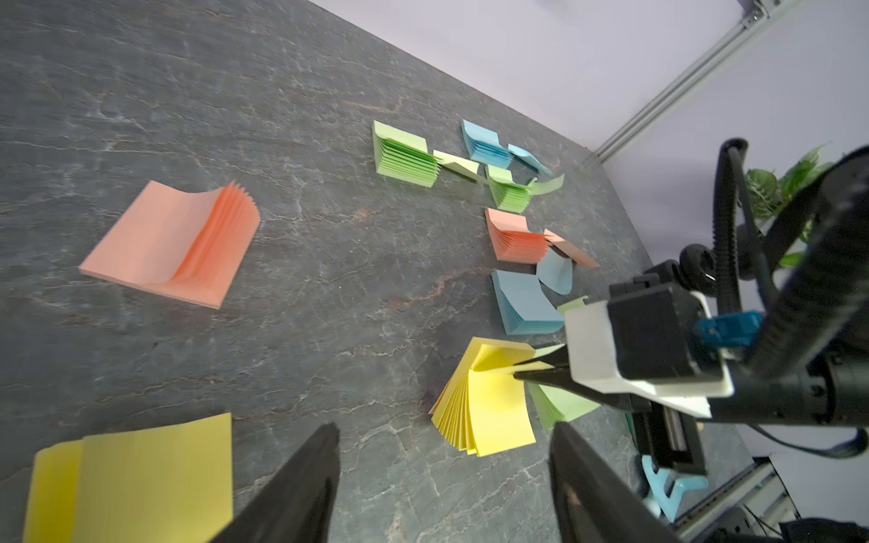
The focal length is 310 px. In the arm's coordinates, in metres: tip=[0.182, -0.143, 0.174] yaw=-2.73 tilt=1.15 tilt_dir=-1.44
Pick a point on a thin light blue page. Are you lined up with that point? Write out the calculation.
Thin light blue page: at (556, 266)
Where the gripper would land if lowered vertically: (314, 467)
Offset right in the image ~ 0.307 m
Offset up in the image ~ 0.256 m
Image right, in the arm's axes = (cos(yaw), sin(yaw)) = (cos(-2.73), sin(-2.73)) = (-0.916, -0.400)
Image up, in the arm's axes = (-sin(yaw), cos(yaw)) = (0.400, -0.916)
Move = offset right * image right + offset up * image up = 0.307 * (-0.916, -0.400) + 0.256 * (0.400, -0.916) = (-0.179, -0.357) m
Goal = tip + move = (0.182, -0.143) + (-0.179, -0.357) = (0.003, -0.500) m
Length of the move = sqrt((-0.179)**2 + (-0.357)**2) = 0.399 m
Lined up (within 0.02 m)? 0.399 >= 0.02, so no
